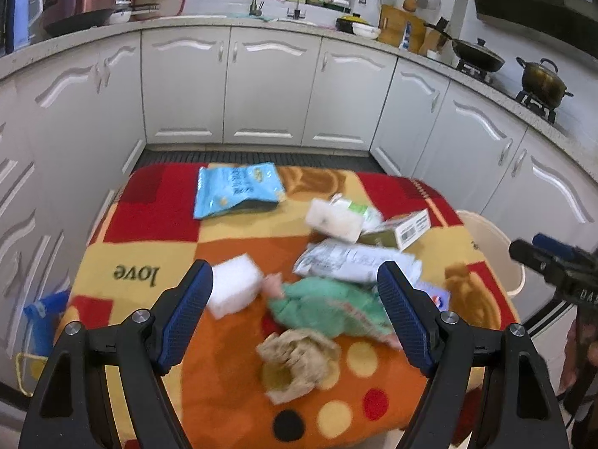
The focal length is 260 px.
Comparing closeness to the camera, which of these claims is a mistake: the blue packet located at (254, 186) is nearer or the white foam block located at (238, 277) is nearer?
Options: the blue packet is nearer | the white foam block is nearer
the blue packet is nearer

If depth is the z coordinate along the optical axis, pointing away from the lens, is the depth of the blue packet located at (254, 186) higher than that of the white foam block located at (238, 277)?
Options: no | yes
yes

